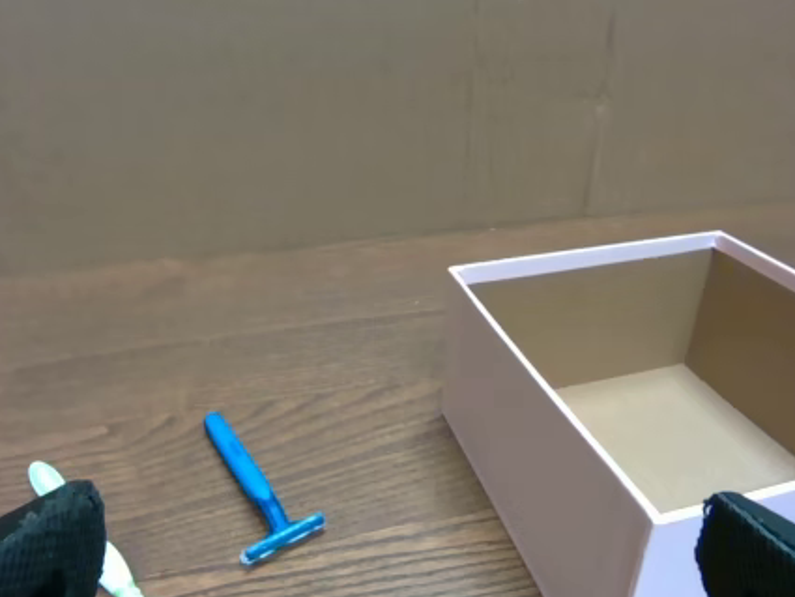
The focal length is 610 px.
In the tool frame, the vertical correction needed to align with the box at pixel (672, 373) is 162 mm down.
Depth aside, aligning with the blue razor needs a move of 56 mm to the left and 159 mm down.
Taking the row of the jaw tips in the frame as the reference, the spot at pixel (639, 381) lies above it.
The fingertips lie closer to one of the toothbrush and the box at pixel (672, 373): the toothbrush.
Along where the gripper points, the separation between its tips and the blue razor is 143 mm.
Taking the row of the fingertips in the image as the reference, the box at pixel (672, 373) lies above it.
